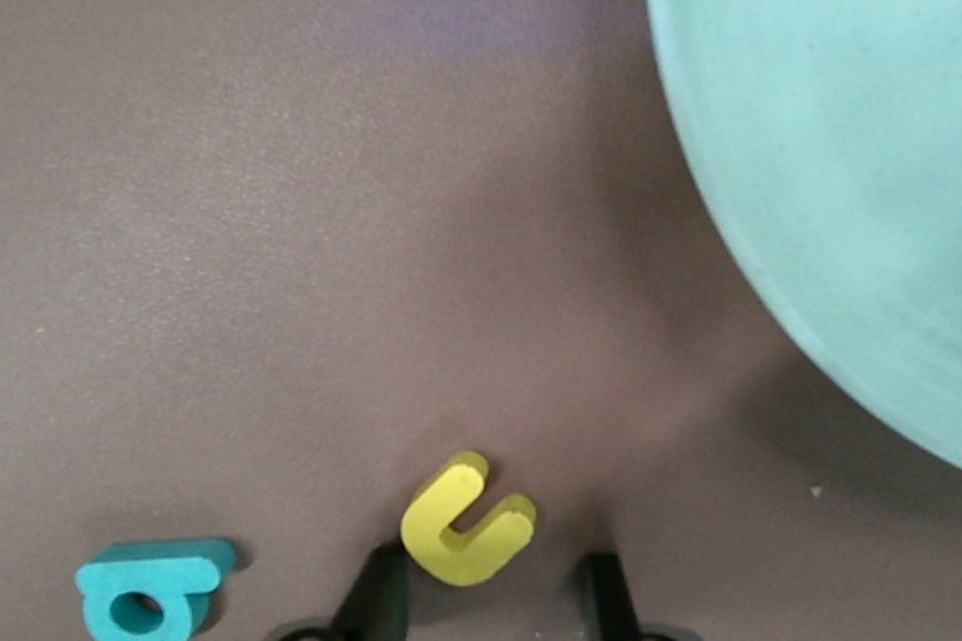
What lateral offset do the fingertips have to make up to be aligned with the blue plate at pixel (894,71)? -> right: 7.4cm
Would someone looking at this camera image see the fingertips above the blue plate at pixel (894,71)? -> no
